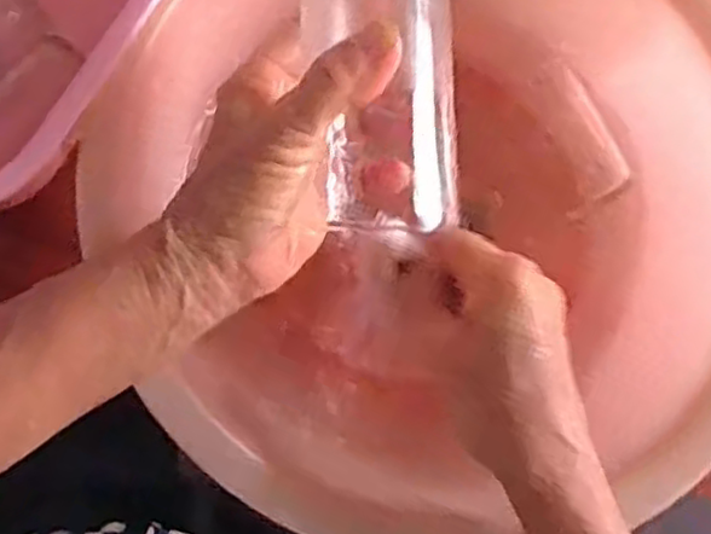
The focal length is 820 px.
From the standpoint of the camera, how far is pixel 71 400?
12.92 inches

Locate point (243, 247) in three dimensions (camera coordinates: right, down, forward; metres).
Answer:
(-0.042, -0.008, 0.308)

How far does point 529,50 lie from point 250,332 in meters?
0.240

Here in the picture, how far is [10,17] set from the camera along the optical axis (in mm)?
446

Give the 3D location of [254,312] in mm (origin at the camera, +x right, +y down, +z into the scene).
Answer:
(-54, 23, 436)

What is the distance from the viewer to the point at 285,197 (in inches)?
12.00

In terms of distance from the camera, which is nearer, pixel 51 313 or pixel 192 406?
pixel 51 313

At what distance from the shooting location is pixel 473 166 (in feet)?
1.580

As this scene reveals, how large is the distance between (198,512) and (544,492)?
0.894ft

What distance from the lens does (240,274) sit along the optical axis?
315mm

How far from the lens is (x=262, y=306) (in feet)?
1.435

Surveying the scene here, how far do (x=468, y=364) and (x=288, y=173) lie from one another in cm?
10.4

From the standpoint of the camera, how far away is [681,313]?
43.1 centimetres

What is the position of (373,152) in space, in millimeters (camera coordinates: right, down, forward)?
(7, -51, 363)

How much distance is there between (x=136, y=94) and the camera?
379mm

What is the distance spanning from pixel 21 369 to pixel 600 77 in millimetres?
353

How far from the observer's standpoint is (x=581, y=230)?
1.553 ft

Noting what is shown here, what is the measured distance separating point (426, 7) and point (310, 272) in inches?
7.09

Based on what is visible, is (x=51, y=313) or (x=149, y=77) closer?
(x=51, y=313)

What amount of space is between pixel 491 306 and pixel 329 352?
14.8 cm
